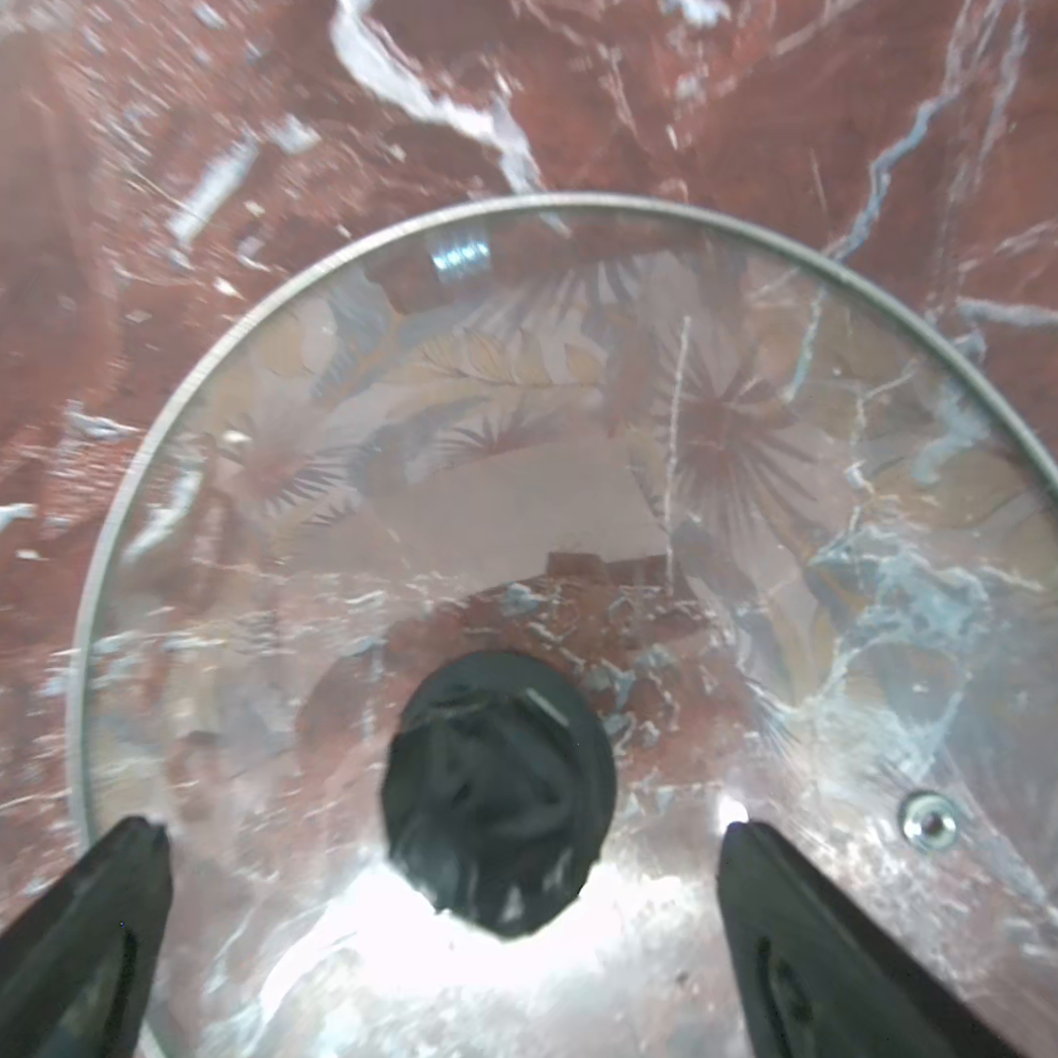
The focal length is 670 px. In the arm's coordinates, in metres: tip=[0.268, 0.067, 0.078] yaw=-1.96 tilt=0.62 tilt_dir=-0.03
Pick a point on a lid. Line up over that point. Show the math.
Lid: pixel (574, 430)
Going straight down, the gripper lands at: (467, 807)
Error right in the image ~ 0.017 m
Error up in the image ~ 0.069 m
Image right, in the arm's axes = (cos(yaw), sin(yaw)) = (cos(-1.96), sin(-1.96)) = (-0.379, -0.925)
Image up, in the arm's axes = (-sin(yaw), cos(yaw)) = (0.925, -0.379)
Move = error right * image right + error up * image up = 0.017 * (-0.379, -0.925) + 0.069 * (0.925, -0.379) = (0.057, -0.042) m
Target = tip + move = (0.268, 0.067) + (0.057, -0.042) = (0.325, 0.025) m
Distance to move = sqrt(0.057**2 + (-0.042)**2) = 0.071 m
Lined up to begin with (within 0.02 m)? 0.071 >= 0.02, so no
